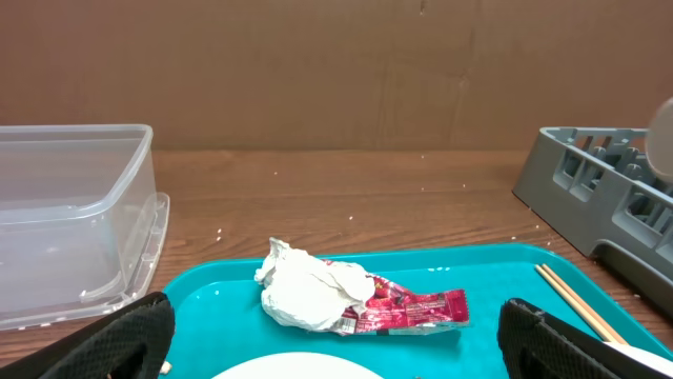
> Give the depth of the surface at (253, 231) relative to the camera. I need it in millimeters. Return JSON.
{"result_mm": 403}
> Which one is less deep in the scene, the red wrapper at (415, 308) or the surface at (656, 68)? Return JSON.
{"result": "red wrapper at (415, 308)"}
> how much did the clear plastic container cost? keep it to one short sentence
i can't tell its price from a photo.
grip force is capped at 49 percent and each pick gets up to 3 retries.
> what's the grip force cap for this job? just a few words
49 percent
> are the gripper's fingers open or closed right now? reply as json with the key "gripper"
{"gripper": "open"}
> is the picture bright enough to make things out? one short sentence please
yes, the scene is well lit and easy to make out.
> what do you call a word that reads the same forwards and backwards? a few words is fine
a palindrome
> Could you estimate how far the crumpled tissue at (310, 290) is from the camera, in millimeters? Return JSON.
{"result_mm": 272}
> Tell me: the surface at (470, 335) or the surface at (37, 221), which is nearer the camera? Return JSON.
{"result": "surface at (37, 221)"}
